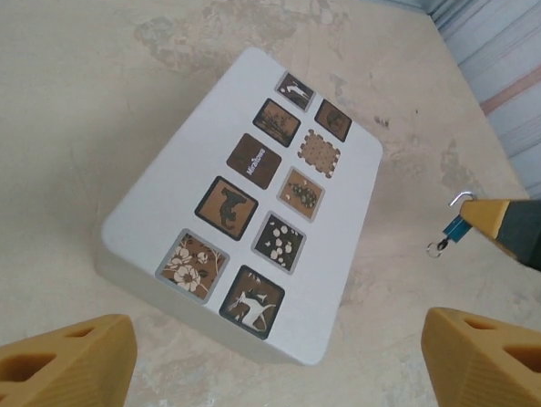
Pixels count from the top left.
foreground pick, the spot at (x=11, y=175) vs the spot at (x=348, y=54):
spot at (x=11, y=175)
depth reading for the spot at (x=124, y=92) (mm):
360
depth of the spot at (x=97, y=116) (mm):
338
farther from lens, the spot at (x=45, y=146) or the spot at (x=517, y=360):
spot at (x=45, y=146)
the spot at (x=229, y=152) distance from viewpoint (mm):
286
